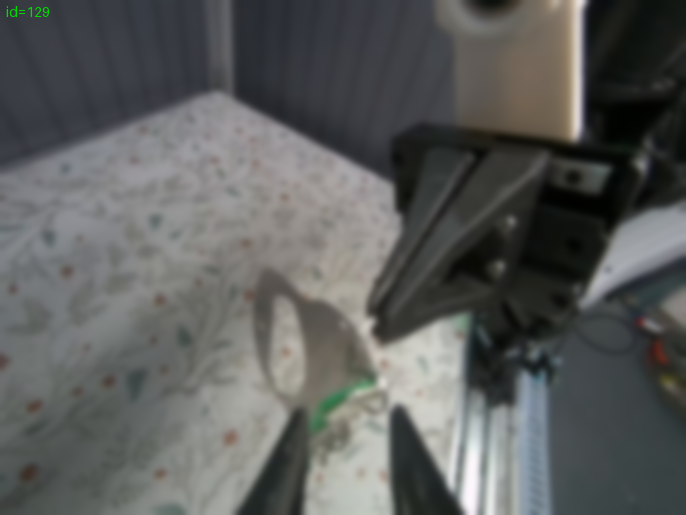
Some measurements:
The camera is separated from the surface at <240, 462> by twenty-nine centimetres.
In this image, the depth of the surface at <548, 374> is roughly forty-five centimetres.
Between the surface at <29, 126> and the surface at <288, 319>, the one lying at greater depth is the surface at <29, 126>.
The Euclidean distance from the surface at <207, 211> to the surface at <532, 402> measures fifty-seven centimetres.
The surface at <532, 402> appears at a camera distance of forty-one centimetres.
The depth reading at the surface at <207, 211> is forty-seven centimetres.
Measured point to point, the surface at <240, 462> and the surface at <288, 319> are sixteen centimetres apart.
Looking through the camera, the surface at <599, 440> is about forty centimetres away.
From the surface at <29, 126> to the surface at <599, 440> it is ninety-six centimetres.
